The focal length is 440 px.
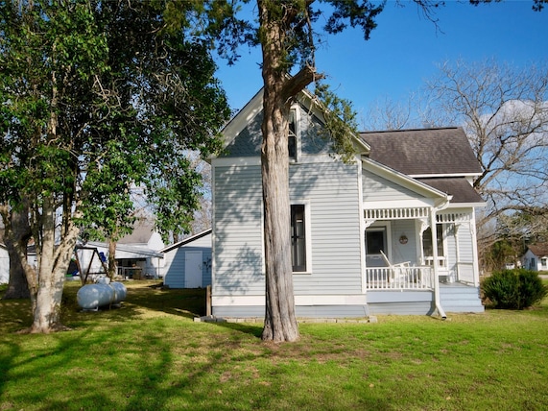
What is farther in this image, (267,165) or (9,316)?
(9,316)

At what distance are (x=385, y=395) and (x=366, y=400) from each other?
1.18ft

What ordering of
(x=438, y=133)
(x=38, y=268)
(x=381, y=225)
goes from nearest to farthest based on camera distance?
(x=38, y=268) < (x=381, y=225) < (x=438, y=133)

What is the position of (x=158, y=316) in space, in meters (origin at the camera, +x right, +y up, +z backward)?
(-3.37, -3.25, -12.86)

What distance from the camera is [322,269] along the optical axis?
12084mm

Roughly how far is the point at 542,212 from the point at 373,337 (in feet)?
54.4

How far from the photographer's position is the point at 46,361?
23.9 feet

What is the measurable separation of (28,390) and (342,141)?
7.64 metres

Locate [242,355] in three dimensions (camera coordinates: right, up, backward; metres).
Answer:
(-0.56, -2.67, -7.76)

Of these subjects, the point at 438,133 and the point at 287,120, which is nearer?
the point at 287,120

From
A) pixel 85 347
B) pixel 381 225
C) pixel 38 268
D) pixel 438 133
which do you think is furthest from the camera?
pixel 438 133

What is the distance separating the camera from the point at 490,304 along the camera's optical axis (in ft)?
49.7

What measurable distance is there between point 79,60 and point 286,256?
561 centimetres

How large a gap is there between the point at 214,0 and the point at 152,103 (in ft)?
10.3

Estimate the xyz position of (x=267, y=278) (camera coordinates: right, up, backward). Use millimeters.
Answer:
(-135, -1510, -8968)

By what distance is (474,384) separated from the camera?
6.00m

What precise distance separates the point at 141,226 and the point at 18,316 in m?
40.4

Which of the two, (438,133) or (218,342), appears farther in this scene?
(438,133)

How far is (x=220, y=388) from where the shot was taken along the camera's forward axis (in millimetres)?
5948

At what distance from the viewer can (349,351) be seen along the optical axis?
801 cm

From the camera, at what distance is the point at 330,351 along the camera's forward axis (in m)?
7.99

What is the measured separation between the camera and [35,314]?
9.96m

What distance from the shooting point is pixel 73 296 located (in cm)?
1871
